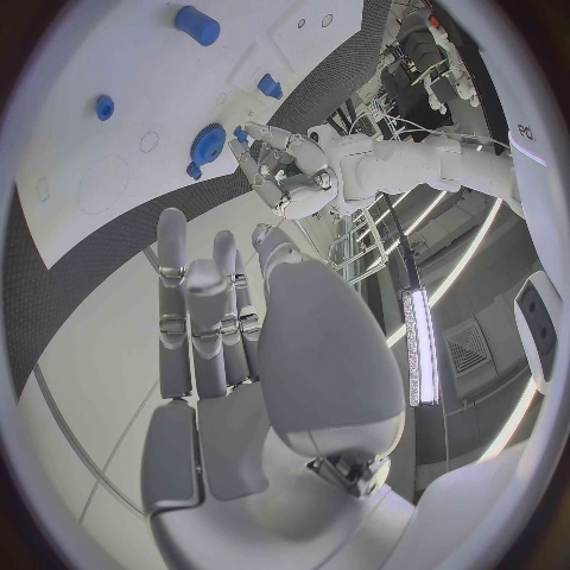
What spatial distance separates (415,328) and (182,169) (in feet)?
2.60

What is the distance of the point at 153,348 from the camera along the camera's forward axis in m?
0.94

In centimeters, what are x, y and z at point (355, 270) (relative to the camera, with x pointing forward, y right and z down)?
(240.6, 122.6, -18.8)

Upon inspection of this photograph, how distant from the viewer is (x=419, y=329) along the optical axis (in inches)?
18.45

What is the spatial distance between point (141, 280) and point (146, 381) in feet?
1.96

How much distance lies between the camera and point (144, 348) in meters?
0.88

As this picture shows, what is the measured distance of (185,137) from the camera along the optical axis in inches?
6.45

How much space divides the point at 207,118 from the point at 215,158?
0.212 feet

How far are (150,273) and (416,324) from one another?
157.6 cm

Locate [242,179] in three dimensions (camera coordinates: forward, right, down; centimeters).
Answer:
(48.1, -12.2, -27.9)

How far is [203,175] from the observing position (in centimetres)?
27.8

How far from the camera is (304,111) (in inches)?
13.53

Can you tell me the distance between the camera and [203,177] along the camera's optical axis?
28.5 centimetres

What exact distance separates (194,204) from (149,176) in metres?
0.20

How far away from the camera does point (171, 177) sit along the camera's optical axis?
0.20 m

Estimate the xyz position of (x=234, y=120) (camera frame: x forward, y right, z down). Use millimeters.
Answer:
(210, -76, -223)

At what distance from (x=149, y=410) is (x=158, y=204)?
4.198 ft

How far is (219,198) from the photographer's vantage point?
45.2 centimetres
